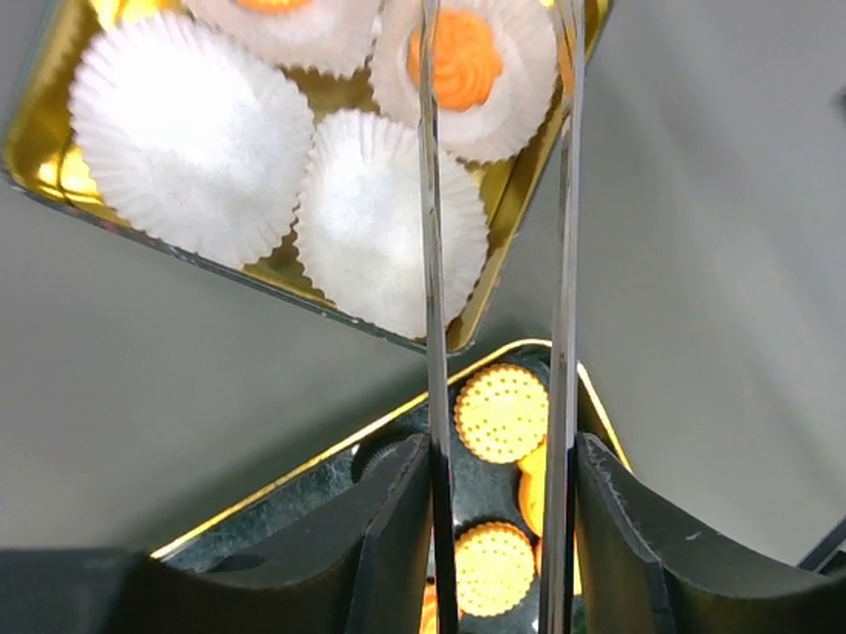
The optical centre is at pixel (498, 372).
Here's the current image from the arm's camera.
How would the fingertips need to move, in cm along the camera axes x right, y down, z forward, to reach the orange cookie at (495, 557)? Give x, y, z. (-0.2, 7.6, 15.9)
